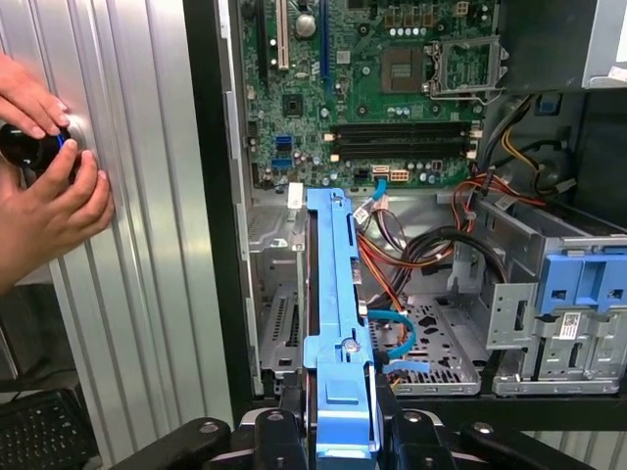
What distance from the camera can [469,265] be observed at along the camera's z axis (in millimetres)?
409

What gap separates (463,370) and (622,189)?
0.712 feet

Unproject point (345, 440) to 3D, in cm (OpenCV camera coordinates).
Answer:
(1.0, 6.1, 11.7)

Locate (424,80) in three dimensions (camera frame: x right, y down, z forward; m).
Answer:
(0.112, -0.161, 0.389)

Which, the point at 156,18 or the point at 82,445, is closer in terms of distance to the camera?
the point at 156,18

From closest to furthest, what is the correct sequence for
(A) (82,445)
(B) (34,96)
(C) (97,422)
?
(B) (34,96)
(C) (97,422)
(A) (82,445)

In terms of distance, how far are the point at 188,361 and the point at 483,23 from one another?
0.53m

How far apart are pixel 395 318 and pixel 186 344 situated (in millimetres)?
308

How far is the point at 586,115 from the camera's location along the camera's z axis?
0.40 meters

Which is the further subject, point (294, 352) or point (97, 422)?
point (97, 422)

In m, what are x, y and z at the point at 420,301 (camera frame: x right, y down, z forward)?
(0.134, 0.076, 0.483)

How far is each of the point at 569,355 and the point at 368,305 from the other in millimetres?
182

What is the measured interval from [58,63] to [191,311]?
1.053ft

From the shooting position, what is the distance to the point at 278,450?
92mm

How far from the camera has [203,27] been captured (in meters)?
0.24

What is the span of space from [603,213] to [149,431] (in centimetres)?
64.8

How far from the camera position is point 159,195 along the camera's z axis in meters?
0.46

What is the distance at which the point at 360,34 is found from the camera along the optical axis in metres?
0.38

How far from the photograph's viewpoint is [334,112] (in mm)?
401

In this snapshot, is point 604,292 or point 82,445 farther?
point 82,445

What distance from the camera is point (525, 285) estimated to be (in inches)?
11.89

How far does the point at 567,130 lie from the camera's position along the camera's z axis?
0.41m

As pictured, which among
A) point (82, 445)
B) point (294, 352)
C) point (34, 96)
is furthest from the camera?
point (82, 445)
